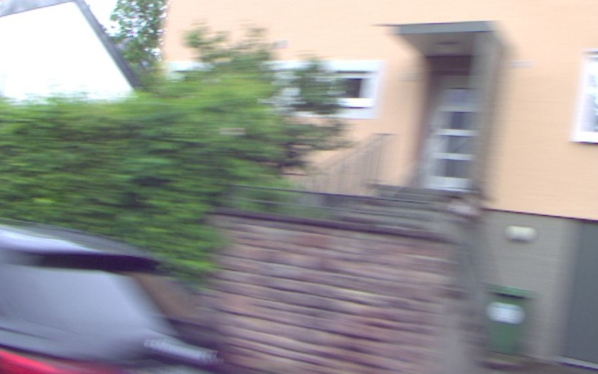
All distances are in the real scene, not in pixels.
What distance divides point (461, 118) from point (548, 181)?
2069 millimetres

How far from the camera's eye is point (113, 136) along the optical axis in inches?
372

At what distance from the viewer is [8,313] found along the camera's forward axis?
301cm

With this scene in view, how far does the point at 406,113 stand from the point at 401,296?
6.36 metres

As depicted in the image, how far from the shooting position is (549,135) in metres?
11.6

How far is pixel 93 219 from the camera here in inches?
370

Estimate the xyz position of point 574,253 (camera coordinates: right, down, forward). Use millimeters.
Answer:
(4326, 998, 11165)

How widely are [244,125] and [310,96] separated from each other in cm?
245

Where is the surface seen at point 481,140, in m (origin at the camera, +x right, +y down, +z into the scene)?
(2.86, -0.68, 11.27)

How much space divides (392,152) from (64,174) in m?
5.84

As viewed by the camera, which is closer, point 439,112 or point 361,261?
point 361,261

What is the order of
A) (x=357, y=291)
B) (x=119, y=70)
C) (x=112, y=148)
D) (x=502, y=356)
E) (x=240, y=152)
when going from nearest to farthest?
(x=357, y=291) → (x=240, y=152) → (x=112, y=148) → (x=502, y=356) → (x=119, y=70)

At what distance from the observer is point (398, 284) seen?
23.5 feet

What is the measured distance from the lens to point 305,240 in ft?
25.5

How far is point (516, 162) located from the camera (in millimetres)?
11827

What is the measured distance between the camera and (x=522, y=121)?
1188 cm

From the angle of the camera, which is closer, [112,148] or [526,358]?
[112,148]

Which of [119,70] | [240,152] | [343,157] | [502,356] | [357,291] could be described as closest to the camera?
[357,291]

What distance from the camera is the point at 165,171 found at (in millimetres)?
8658

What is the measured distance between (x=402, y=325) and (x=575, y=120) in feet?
19.6

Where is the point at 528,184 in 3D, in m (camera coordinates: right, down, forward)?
(3.73, -0.03, 11.65)

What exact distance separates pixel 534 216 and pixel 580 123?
5.16 feet

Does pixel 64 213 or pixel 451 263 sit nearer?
pixel 451 263
